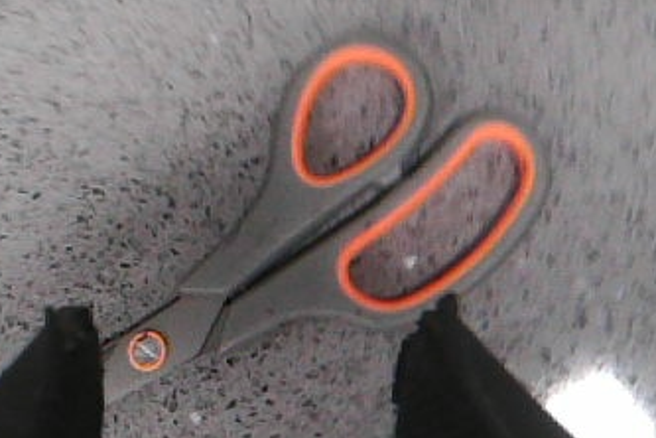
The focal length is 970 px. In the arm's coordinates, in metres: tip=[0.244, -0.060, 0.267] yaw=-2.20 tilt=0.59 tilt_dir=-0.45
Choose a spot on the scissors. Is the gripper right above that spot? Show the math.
Scissors: at (278, 271)
Spot straight below the gripper: (300, 349)
Offset right in the image ≈ -0.006 m
Offset up in the image ≈ 0.020 m
Image right, in the arm's axes = (cos(yaw), sin(yaw)) = (cos(-2.20), sin(-2.20)) = (-0.589, -0.808)
Image up, in the arm's axes = (-sin(yaw), cos(yaw)) = (0.808, -0.589)
Move = offset right · image right + offset up · image up = -0.006 · (-0.589, -0.808) + 0.020 · (0.808, -0.589) = (0.020, -0.007) m
Goal = tip + move = (0.244, -0.060) + (0.020, -0.007) = (0.264, -0.067) m
Length of the move = √(0.020² + (-0.007)²) = 0.021 m
Lined up (within 0.02 m)? 0.021 ≥ 0.02, so no
